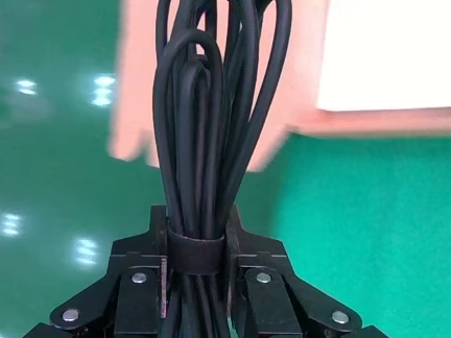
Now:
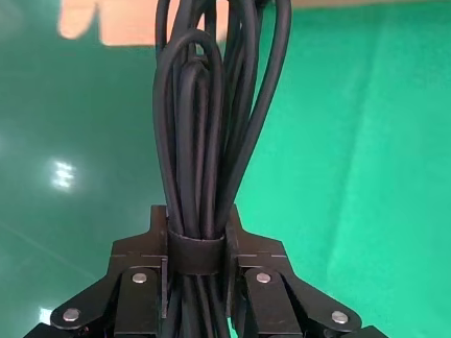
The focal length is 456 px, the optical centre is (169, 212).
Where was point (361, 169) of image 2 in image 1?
[393, 281]
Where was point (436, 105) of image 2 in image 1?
out of view
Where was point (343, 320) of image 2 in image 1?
on the gripper
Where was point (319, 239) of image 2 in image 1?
out of view
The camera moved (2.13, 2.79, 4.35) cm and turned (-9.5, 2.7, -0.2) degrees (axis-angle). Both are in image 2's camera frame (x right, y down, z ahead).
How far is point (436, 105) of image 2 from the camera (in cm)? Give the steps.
Same point in image 1: out of view, so can't triangulate
Depth by eye: about 31.2 cm
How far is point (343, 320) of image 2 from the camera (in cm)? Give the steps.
Same point in image 1: it moves with the camera, so can't triangulate
Depth by eye: about 10.8 cm
